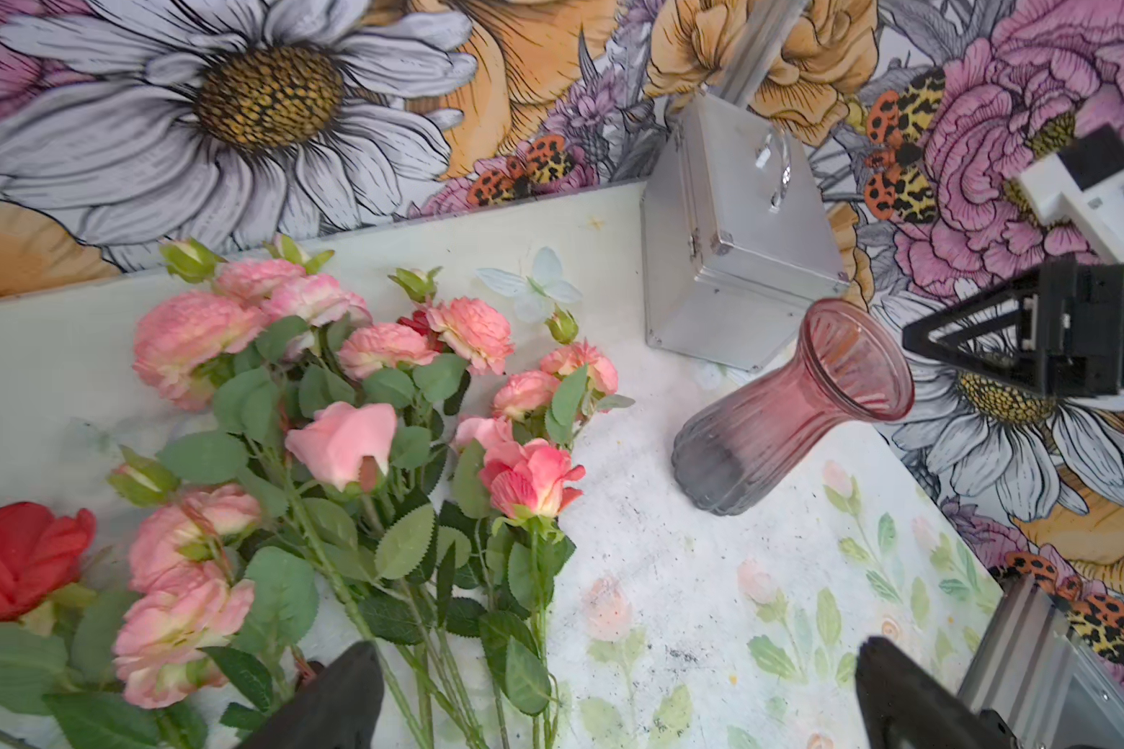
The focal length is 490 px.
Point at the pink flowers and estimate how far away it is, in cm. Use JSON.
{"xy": [339, 443], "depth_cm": 30.6}
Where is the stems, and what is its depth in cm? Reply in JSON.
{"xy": [470, 731], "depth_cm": 30.9}
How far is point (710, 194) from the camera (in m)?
0.483
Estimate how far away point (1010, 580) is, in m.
0.659
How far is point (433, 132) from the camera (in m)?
0.484
